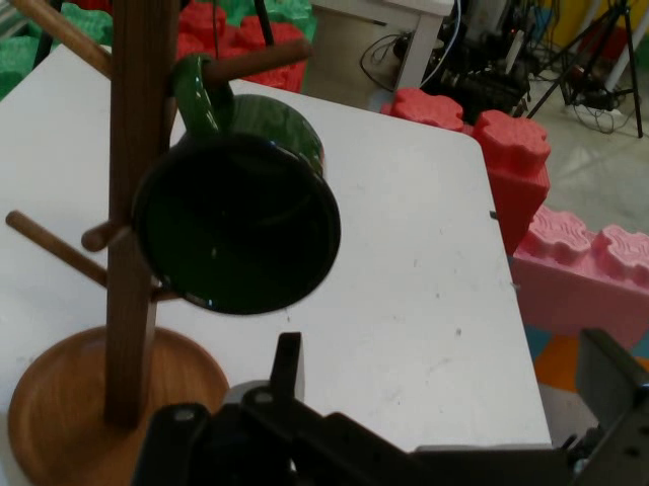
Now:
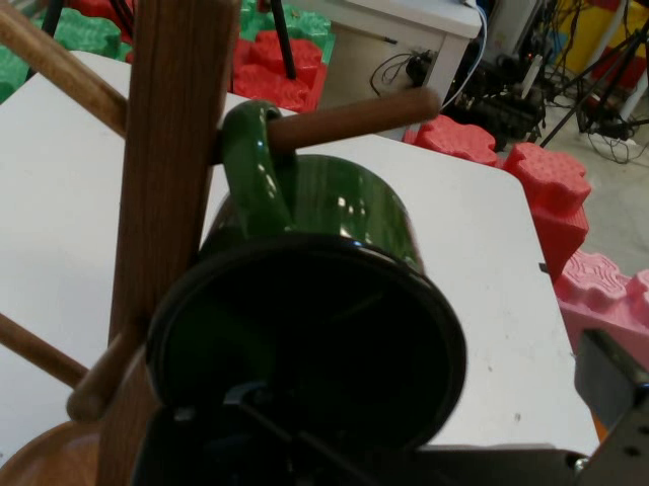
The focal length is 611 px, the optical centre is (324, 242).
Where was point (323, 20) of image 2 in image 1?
[305, 4]
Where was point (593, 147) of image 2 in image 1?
[579, 118]
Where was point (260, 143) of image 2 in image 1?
[197, 79]
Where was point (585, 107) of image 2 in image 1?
[569, 80]
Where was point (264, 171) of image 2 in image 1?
[200, 97]
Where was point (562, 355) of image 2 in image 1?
[503, 285]
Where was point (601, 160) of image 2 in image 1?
[587, 131]
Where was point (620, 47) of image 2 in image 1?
[601, 19]
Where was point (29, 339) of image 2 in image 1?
[53, 238]
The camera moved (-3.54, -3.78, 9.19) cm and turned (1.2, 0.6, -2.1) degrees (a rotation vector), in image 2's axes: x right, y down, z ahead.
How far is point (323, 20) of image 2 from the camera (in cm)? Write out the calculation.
Match in image 1: (305, 4)
Lens distortion: small
With the camera's turn undone = (305, 4) rotated by (-1.2, -0.6, 2.1) degrees = (307, 18)
Disparity in x = 307 - 323 = -16 px
Pixels from centre = 307 - 324 = -17 px
Depth = (focal length · move right - pixels from centre · move ahead) / disparity = (611 · (-3.54) - (-17) · 9.19) / (-16) = (-2162.94 - (-156.23)) / (-16) = -2006.71 / (-16) = 125.4 cm
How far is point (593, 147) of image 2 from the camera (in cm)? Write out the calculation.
Match in image 1: (579, 118)
Lens distortion: small
With the camera's turn undone = (579, 118) rotated by (-1.2, -0.6, 2.1) degrees = (575, 141)
Disparity in x = 575 - 593 = -18 px
Pixels from centre = 575 - 324 = 251 px
Depth = (focal length · move right - pixels from centre · move ahead) / disparity = (611 · (-3.54) - 251 · 9.19) / (-18) = (-2162.94 - 2306.69) / (-18) = -4469.63 / (-18) = 248.3 cm
